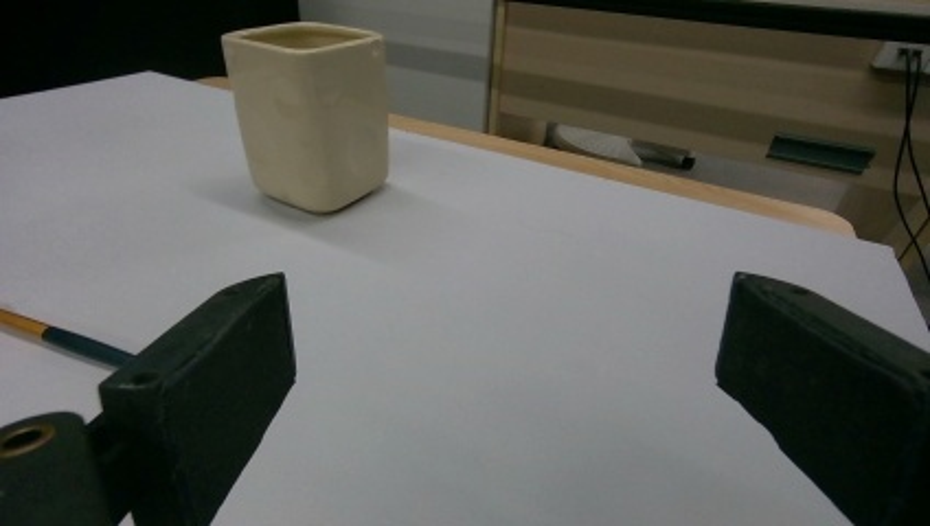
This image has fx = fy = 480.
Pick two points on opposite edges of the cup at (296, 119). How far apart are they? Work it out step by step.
True span ≈ 9.5 cm
Opposite edges: (241, 126), (386, 108)
Span in the image = √((386 - 241)² + (126 - 108)²) = 146 px
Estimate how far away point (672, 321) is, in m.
0.25
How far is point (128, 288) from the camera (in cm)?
25.1
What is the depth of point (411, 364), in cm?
21.6
